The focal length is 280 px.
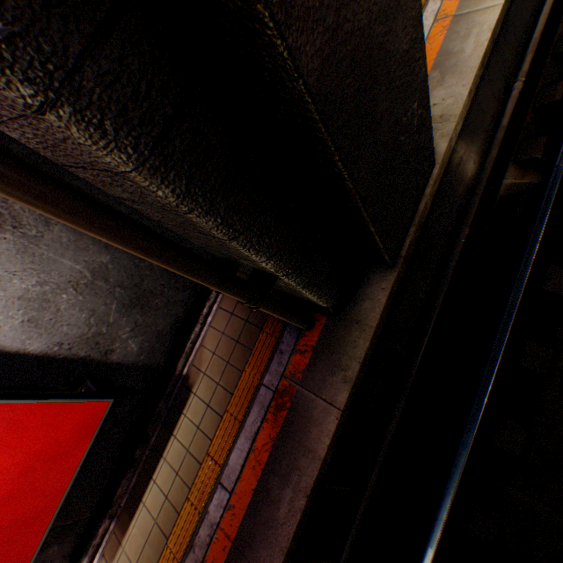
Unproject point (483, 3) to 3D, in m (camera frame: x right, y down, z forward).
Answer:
(2.99, -4.11, 4.16)

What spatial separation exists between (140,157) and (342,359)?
300 cm

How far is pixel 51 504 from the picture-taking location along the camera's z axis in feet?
10.1

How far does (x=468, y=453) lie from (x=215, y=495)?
325 centimetres

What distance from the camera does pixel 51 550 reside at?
394cm

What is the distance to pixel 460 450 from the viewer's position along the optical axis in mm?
3311

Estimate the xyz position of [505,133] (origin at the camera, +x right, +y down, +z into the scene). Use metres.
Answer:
(3.80, -2.52, 4.78)

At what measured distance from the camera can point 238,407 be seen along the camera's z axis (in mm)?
3951

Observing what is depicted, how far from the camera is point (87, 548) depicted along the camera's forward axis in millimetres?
4305

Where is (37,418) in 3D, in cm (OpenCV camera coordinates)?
(-238, 133, 274)

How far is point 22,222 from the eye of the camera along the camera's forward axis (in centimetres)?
278

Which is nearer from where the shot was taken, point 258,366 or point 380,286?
point 380,286

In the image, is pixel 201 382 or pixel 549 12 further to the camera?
pixel 549 12

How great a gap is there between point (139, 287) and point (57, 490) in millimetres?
2403

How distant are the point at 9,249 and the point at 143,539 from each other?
4.27 metres

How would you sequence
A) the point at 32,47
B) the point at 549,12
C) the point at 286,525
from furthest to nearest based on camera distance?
the point at 549,12 > the point at 286,525 > the point at 32,47

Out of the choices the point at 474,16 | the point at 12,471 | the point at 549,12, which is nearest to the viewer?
the point at 12,471

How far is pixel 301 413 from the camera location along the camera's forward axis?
3.53 meters

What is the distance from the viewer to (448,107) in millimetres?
3895

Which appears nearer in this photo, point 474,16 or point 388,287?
point 388,287

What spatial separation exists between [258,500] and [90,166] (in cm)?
389

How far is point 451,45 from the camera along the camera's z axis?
420cm

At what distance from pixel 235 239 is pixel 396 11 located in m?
1.92
